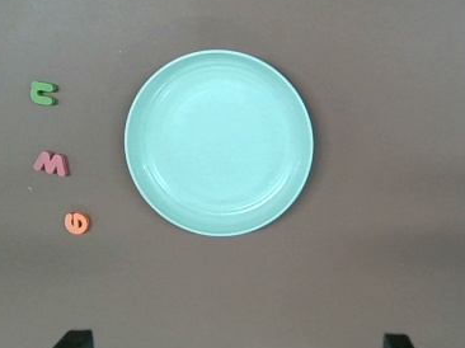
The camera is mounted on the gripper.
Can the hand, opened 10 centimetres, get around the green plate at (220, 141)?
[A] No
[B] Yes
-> A
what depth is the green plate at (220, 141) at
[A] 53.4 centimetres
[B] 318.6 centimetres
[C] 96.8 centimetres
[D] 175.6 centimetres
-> A
